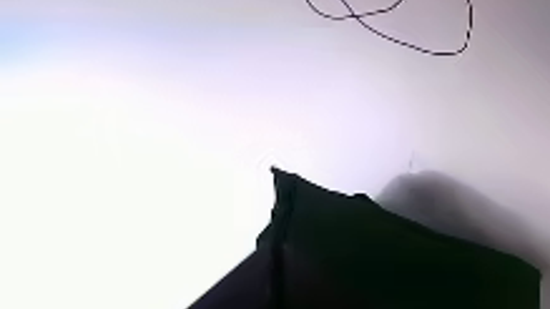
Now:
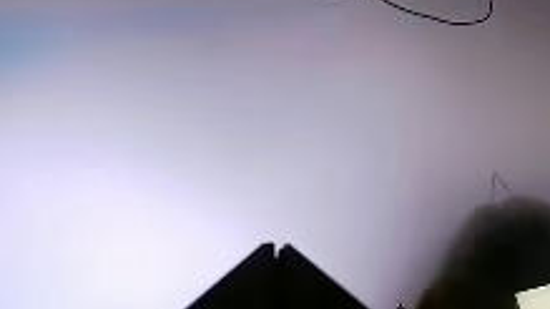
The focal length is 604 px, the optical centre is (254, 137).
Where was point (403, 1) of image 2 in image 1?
[384, 29]
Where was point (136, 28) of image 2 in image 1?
[132, 36]
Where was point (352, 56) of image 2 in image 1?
[335, 76]
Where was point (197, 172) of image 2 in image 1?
[181, 174]
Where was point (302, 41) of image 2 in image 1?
[288, 59]
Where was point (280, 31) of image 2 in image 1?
[267, 48]
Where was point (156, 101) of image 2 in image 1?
[147, 105]
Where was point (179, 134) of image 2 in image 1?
[166, 137]
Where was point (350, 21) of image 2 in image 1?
[334, 44]
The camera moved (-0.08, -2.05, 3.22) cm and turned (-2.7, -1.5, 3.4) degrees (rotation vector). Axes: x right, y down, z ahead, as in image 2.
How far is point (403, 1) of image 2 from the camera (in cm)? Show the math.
Match in image 1: (384, 29)
Lens distortion: small
Corrected for the turn = (384, 29) rotated by (2.7, 1.5, -3.4) degrees = (394, -10)
Disparity in y = -10 - 1 = -11 px
Pixels from centre = -10 - 137 = -147 px
Depth = (focal length · move down - pixels from centre · move ahead) / disparity = (604 · (-2.05) - (-147) · 3.22) / (-11) = (-1238.2 - (-473.34)) / (-11) = -764.86 / (-11) = 69.5 cm
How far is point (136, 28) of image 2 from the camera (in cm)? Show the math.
Match in image 1: (132, 36)
Lens distortion: small
Corrected for the turn = (132, 36) rotated by (2.7, 1.5, -3.4) degrees = (141, 14)
Disparity in y = 14 - 28 = -14 px
Pixels from centre = 14 - 137 = -123 px
Depth = (focal length · move down - pixels from centre · move ahead) / disparity = (604 · (-2.05) - (-123) · 3.22) / (-14) = (-1238.2 - (-396.06)) / (-14) = -842.14 / (-14) = 60.2 cm
